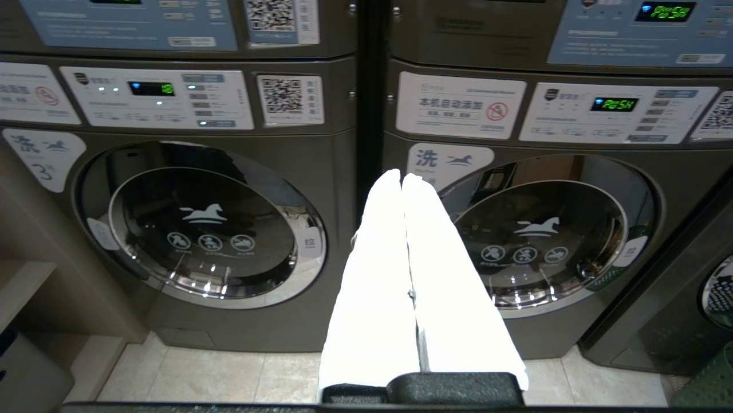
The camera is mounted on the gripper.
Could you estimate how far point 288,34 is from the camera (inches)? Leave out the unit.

21.2

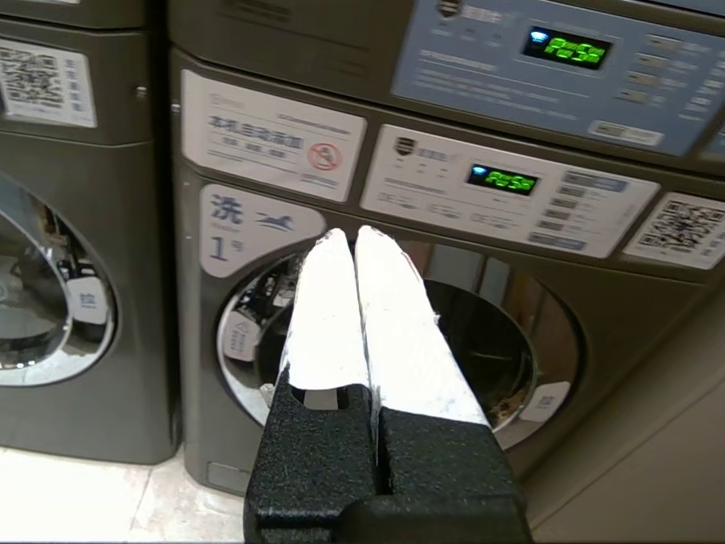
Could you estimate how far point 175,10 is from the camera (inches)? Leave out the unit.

18.4

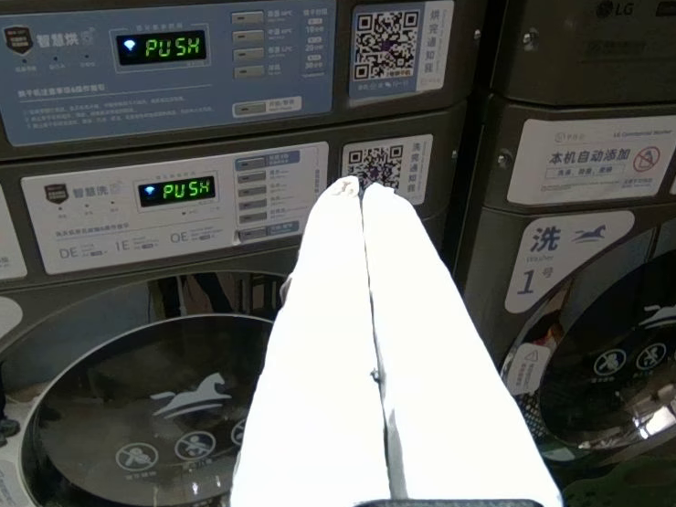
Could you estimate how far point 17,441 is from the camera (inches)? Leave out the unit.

26.4

